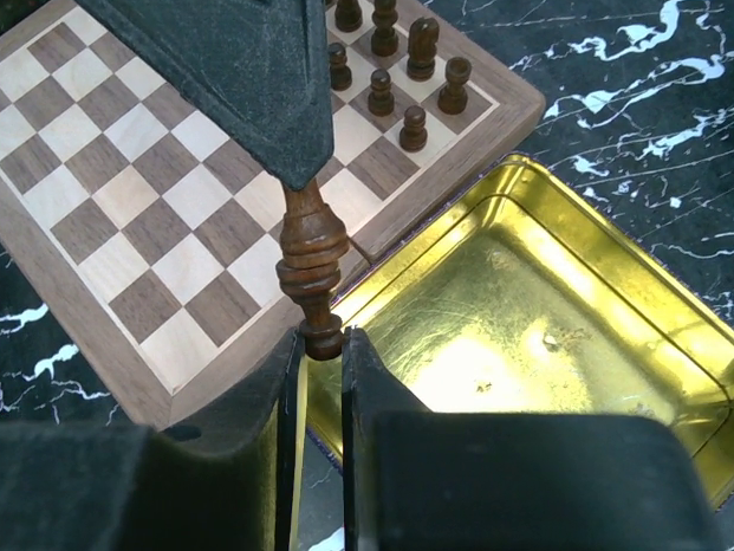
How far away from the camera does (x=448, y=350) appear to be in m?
0.277

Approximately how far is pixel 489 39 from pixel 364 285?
0.207m

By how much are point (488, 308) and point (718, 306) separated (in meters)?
0.126

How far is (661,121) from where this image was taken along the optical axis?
321 millimetres

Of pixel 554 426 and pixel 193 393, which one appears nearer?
pixel 554 426

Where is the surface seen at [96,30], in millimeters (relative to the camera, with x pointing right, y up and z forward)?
(-178, 161, 330)

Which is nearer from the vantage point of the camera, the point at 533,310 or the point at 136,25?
the point at 136,25

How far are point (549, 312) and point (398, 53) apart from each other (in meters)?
0.178

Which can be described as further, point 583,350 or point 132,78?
point 132,78

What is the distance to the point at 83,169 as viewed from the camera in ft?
0.977

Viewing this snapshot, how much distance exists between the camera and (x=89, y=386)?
28.3 cm

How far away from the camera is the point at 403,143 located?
29.0 centimetres

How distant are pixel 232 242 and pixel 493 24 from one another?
0.761ft

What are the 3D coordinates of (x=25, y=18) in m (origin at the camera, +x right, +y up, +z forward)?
(-0.231, 0.174, 0.337)

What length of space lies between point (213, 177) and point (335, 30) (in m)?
0.123

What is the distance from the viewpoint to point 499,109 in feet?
0.982

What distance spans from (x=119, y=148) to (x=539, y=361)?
0.269m

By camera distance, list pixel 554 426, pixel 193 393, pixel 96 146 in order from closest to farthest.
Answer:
1. pixel 554 426
2. pixel 193 393
3. pixel 96 146

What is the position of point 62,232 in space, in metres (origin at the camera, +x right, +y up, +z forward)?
(-0.174, 0.025, 0.286)

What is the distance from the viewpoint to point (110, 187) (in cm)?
29.3

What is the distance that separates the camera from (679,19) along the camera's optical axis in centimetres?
34.5

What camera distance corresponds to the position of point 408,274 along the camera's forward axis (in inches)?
11.26

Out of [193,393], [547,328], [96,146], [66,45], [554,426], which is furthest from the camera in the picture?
[66,45]
